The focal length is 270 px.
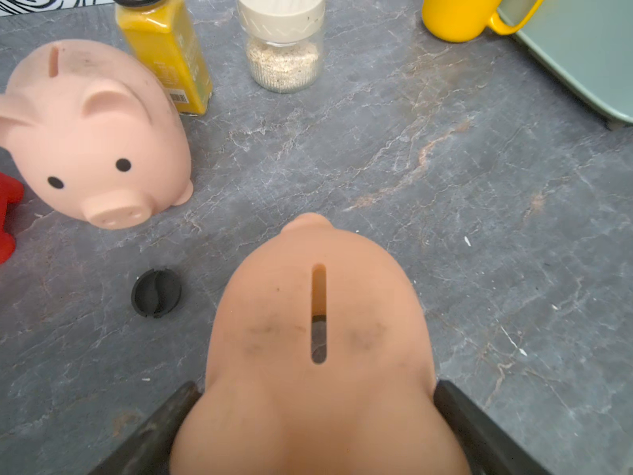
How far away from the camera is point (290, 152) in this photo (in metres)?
0.262

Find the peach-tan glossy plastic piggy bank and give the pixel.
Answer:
[316,329]

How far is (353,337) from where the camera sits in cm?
8.6

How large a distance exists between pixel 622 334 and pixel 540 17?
0.299 m

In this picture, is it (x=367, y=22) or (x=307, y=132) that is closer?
(x=307, y=132)

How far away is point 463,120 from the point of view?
28.5 centimetres

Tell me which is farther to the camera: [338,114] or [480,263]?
[338,114]

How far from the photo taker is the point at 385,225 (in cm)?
23.9

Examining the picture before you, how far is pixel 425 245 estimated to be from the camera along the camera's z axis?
0.233 metres

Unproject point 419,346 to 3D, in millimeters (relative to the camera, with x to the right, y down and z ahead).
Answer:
(36, 35, 92)

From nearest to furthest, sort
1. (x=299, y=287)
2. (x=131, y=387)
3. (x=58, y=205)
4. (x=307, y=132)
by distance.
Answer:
1. (x=299, y=287)
2. (x=58, y=205)
3. (x=131, y=387)
4. (x=307, y=132)

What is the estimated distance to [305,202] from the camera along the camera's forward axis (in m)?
0.243

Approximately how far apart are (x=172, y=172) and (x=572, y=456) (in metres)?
0.334

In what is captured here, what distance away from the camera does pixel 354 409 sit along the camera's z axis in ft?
0.245

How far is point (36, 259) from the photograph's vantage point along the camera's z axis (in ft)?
0.704

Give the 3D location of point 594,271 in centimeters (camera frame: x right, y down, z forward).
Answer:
(24.3, 2.8, 23.1)

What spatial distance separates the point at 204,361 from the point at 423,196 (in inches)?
8.95

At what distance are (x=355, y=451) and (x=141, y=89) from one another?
211mm
